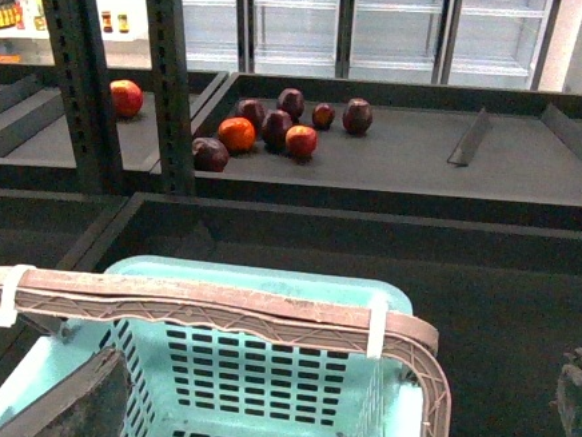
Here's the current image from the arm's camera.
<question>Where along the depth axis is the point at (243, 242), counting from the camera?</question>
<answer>884 mm</answer>
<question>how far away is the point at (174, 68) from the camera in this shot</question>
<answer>789 mm</answer>
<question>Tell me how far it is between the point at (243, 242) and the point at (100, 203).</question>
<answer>252 mm</answer>
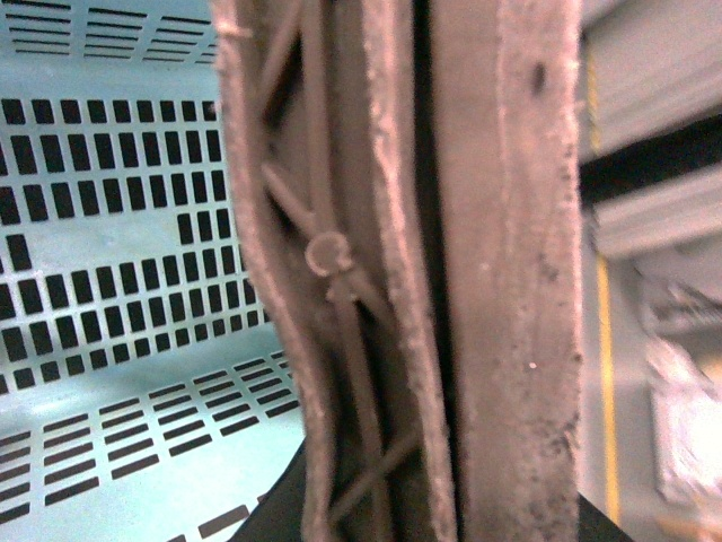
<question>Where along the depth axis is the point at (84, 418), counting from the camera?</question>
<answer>271 mm</answer>
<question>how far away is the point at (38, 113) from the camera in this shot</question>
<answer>238 mm</answer>
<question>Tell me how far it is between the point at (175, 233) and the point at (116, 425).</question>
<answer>123 mm</answer>
